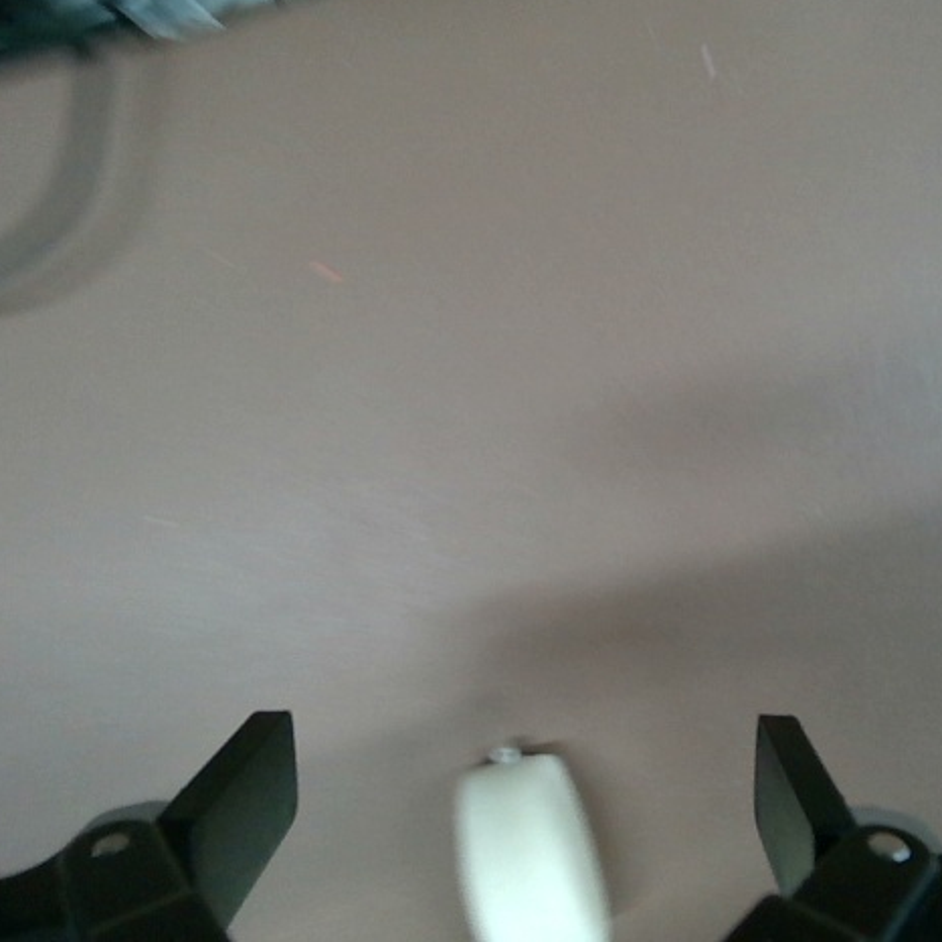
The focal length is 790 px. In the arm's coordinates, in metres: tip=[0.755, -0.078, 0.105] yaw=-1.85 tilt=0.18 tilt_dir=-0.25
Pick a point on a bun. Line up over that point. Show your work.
Bun: at (522, 864)
Spot straight below the gripper: (547, 673)
Offset right in the image ≈ -0.007 m
Offset up in the image ≈ -0.051 m
Image right, in the arm's axes = (cos(yaw), sin(yaw)) = (cos(-1.85), sin(-1.85)) = (-0.276, -0.961)
Image up, in the arm's axes = (-sin(yaw), cos(yaw)) = (0.961, -0.276)
Move = offset right × image right + offset up × image up = -0.007 × (-0.276, -0.961) + (-0.051) × (0.961, -0.276) = (-0.047, 0.021) m
Target = tip + move = (0.755, -0.078) + (-0.047, 0.021) = (0.708, -0.057) m
Length of the move = √((-0.047)² + 0.021²) = 0.051 m
Already lined up (within 0.02 m)? 0.051 ≥ 0.02, so no
